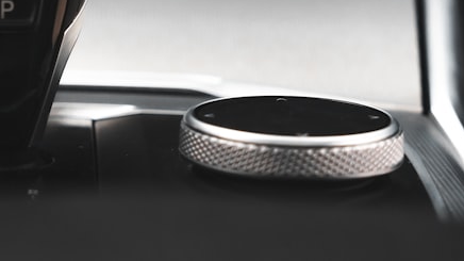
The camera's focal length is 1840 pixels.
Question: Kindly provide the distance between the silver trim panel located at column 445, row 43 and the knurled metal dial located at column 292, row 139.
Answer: 12.9 centimetres

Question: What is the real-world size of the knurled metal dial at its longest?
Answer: 6.1 centimetres

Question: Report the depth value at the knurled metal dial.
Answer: 49.6 centimetres

